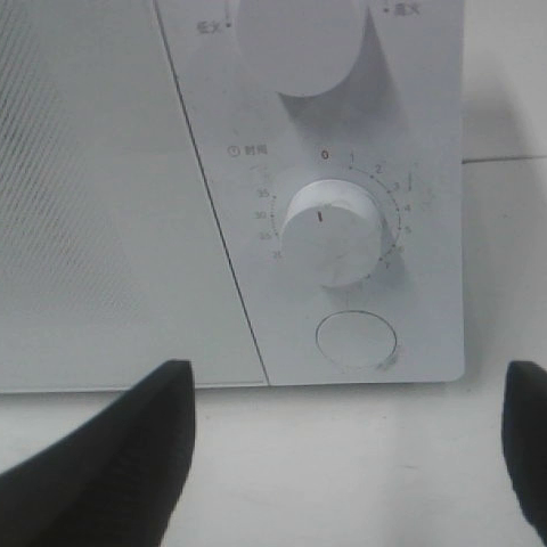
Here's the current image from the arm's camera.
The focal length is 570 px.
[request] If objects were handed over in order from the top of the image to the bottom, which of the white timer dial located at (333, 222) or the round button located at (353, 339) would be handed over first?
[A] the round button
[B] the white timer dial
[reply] [B] the white timer dial
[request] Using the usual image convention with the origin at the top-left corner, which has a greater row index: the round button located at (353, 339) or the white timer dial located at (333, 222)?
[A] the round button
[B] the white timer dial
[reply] [A] the round button
